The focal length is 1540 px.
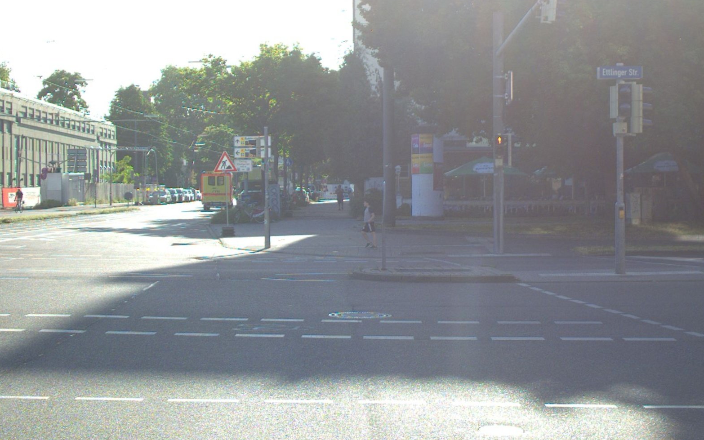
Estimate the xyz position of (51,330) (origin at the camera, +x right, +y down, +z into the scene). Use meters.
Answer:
(-3.26, 1.18, 16.73)

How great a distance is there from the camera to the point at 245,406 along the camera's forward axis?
36.9 ft

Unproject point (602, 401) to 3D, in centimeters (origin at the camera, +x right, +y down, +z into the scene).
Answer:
(193, 139, 1188)

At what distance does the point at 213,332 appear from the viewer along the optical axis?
16865mm

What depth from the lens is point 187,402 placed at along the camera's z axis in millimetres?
11452

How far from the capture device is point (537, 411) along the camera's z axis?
1136 centimetres

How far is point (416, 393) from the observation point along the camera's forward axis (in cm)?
1205

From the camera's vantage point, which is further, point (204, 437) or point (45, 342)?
point (45, 342)

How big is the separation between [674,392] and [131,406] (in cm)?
438

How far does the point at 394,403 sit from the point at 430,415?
75 centimetres

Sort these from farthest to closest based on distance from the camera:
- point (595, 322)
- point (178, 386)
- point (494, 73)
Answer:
point (494, 73) → point (595, 322) → point (178, 386)

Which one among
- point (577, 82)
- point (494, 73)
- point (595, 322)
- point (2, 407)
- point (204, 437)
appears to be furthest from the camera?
point (494, 73)

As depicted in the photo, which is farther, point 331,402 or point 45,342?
point 45,342

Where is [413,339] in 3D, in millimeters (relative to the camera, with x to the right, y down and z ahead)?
(659, 1262, 16371)

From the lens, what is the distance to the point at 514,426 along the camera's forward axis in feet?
34.5

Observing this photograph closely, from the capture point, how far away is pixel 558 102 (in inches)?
1756

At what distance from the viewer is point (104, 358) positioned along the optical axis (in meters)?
14.2

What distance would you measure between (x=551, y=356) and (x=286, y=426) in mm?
5216

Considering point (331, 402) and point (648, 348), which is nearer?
point (331, 402)

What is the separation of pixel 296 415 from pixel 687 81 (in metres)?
33.4

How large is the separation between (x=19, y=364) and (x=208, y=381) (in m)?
1.95

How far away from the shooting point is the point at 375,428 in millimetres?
10400

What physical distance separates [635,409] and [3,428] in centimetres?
457
